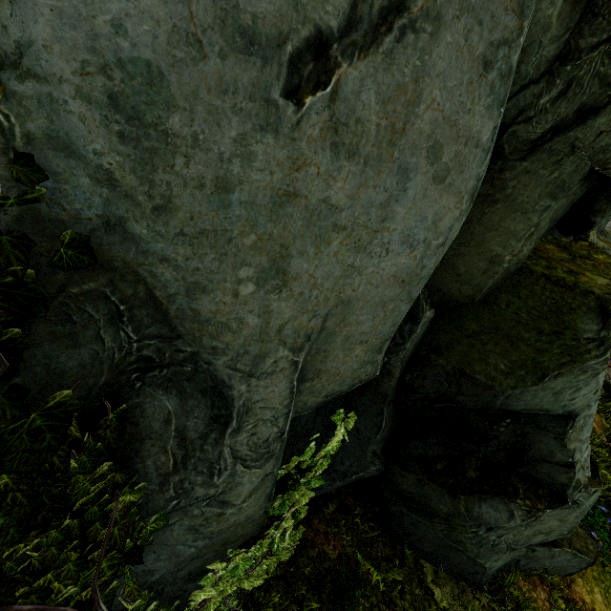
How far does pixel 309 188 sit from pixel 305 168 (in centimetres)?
10

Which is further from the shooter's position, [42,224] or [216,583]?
[216,583]

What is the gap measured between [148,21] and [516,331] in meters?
3.52

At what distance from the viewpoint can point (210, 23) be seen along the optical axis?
3.86ft

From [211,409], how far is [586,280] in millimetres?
3714

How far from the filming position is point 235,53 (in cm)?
125

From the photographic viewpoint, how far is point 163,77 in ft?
3.91

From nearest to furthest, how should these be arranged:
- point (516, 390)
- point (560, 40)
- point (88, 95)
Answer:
1. point (88, 95)
2. point (560, 40)
3. point (516, 390)

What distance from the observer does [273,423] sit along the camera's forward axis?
241 centimetres

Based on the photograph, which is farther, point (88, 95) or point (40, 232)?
point (40, 232)

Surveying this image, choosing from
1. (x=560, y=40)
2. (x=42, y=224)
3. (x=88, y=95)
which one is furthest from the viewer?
(x=560, y=40)

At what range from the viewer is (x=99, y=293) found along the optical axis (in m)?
1.62

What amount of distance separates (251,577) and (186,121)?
4.40 m

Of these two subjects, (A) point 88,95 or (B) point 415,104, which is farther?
(B) point 415,104

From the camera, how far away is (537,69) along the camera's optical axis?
205 centimetres

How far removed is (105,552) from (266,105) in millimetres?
3027

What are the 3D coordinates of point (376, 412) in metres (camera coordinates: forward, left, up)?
(3.71, -0.86, -1.31)

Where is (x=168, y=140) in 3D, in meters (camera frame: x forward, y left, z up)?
(1.29, 0.58, 0.69)

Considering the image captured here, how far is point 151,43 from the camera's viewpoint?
3.72 feet

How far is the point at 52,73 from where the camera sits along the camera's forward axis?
108cm

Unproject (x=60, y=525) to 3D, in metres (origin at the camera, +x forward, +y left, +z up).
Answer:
(2.04, 1.64, -1.47)

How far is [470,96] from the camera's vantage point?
1.61 metres

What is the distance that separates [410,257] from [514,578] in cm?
542
